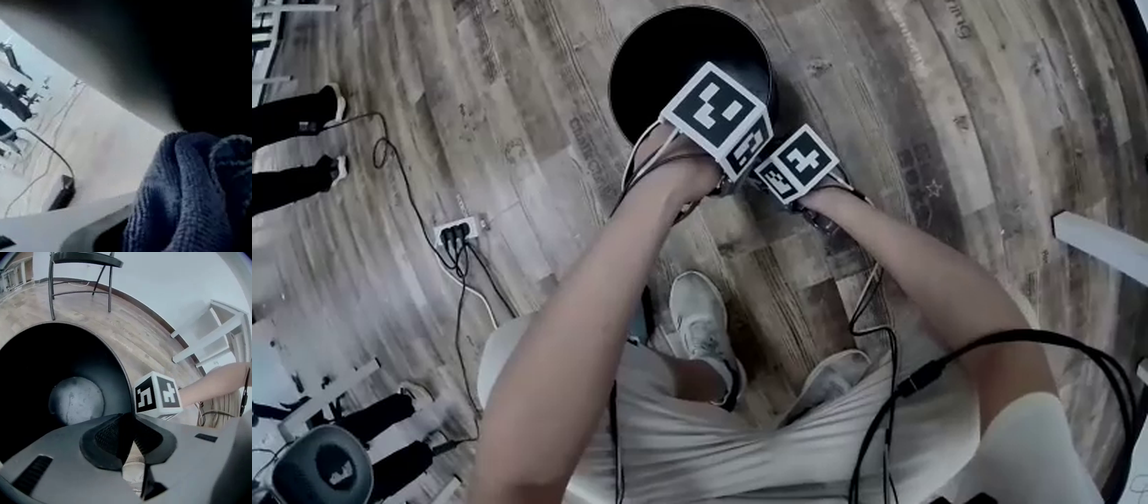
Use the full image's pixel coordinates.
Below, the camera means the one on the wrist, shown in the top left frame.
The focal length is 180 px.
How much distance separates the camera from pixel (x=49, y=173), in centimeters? Pixel (x=49, y=173) sits about 65.8 centimeters away.
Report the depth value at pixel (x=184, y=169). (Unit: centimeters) That's 7.5 centimeters.
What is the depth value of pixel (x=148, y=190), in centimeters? Maybe 8.1 centimeters.
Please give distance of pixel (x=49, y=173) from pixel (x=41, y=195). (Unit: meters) About 0.078 meters apart.
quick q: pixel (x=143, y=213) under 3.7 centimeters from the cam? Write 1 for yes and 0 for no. 0
